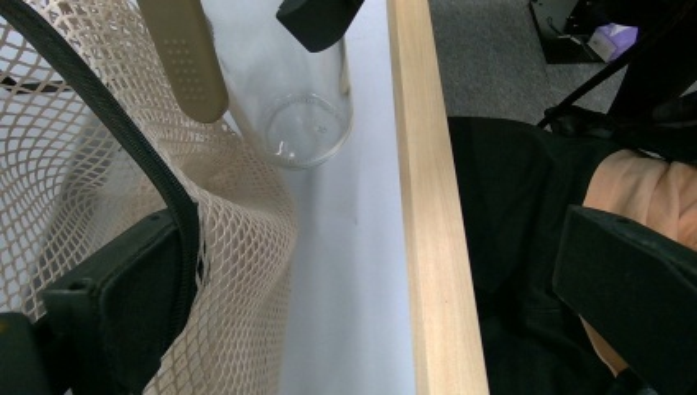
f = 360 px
Question: From this vantage point, how far off is the point @ [184, 56] in m? Tell me briefly.
Answer: Somewhere near 0.092m.

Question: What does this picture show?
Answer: It shows a close view of a beige mesh bag and a clear container on a white, wood-edged table, with a person in dark clothing beside it.

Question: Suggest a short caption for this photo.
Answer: Net bag and clear container on a table

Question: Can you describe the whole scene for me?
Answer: A beige net bag with dark trim sits on a white surface with a light wooden edge, next to a clear, empty-looking container. Black gripper parts show around the view, and an olive-brown piece with small raised dots hangs near the top. To the right of the table are dark clothing, part of a person's bare skin and a grey floor.

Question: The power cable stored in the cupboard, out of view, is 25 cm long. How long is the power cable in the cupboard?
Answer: The power cable is 25 cm long.

Question: Does the camera see the surface at [444, 267] at a greater distance than the surface at [674, 297]?
Answer: Yes

